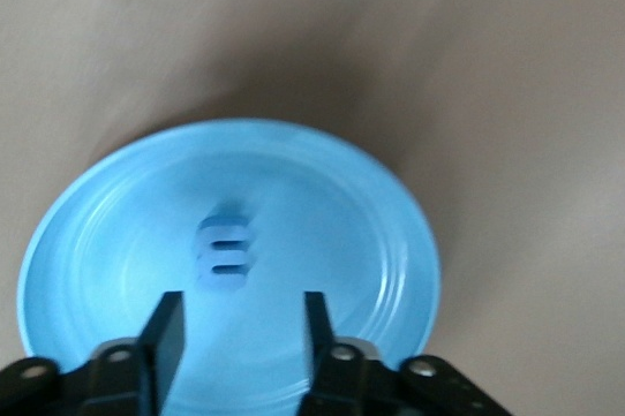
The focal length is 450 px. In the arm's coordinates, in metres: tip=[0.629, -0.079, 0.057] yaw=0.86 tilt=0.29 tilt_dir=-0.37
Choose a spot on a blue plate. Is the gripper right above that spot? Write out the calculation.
Blue plate: at (242, 213)
Spot straight below the gripper: (238, 238)
Error right in the image ≈ 0.002 m
Error up in the image ≈ 0.011 m
Image right, in the arm's axes = (cos(yaw), sin(yaw)) = (cos(0.86), sin(0.86)) = (0.652, 0.758)
Image up, in the arm's axes = (-sin(yaw), cos(yaw)) = (-0.758, 0.652)
Move = error right × image right + error up × image up = 0.002 × (0.652, 0.758) + 0.011 × (-0.758, 0.652) = (-0.007, 0.009) m
Goal = tip + move = (0.629, -0.079) + (-0.007, 0.009) = (0.622, -0.070) m
Length of the move = √((-0.007)² + 0.009²) = 0.011 m
Lined up (within 0.02 m)? 0.011 < 0.02, so yes
